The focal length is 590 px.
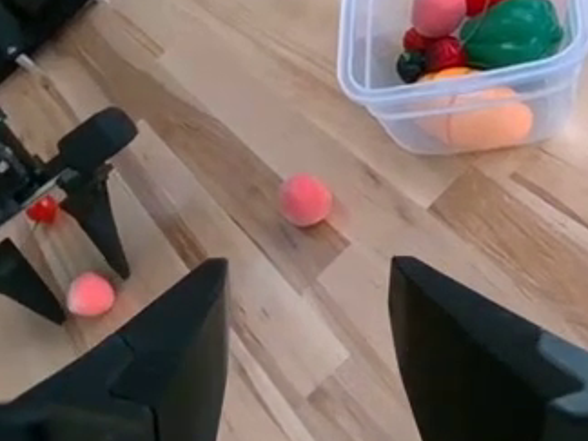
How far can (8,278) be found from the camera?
0.37 metres

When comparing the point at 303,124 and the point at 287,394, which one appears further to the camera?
the point at 303,124

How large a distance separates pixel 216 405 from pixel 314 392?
24.6 cm

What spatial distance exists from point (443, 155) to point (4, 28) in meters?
0.51

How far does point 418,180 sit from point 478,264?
0.07m

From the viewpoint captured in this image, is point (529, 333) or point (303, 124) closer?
point (529, 333)

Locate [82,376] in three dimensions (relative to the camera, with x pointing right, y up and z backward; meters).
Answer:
(-0.023, -0.017, -0.064)

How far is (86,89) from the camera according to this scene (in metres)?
0.55

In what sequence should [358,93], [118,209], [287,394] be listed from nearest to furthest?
[358,93] → [287,394] → [118,209]

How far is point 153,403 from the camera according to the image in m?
0.06

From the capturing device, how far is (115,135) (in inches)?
14.64

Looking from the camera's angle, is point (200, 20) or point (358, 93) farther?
point (200, 20)

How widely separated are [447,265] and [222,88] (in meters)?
0.24

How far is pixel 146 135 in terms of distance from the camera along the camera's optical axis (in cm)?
48.5

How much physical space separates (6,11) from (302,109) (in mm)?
399

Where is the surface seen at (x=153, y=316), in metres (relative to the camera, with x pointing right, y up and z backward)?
(-0.019, -0.013, -0.080)

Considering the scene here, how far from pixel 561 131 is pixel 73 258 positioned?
35.0cm

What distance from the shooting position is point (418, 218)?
1.153ft

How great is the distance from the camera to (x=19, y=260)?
1.227ft

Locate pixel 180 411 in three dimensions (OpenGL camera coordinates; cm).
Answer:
(-1.3, -2.2, -6.8)

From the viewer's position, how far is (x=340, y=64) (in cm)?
31.1

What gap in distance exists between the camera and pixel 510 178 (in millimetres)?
339

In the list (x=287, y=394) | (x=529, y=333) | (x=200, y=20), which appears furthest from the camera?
(x=200, y=20)
